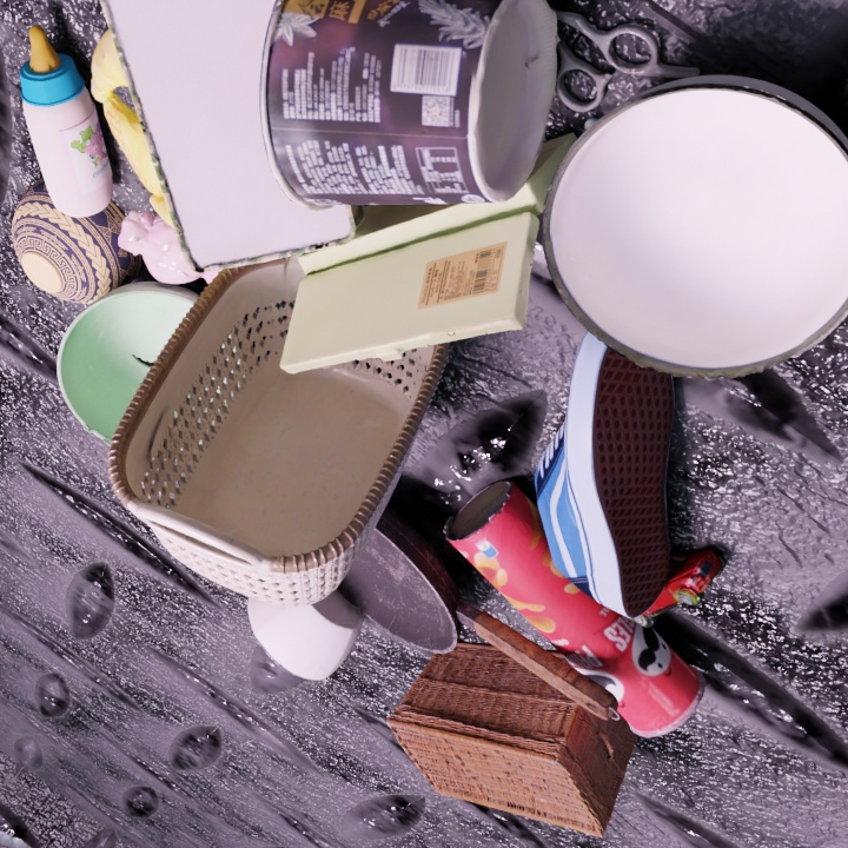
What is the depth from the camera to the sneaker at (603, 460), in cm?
73.1
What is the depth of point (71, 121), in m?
0.77
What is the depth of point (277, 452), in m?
0.68
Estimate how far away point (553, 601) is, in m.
0.82
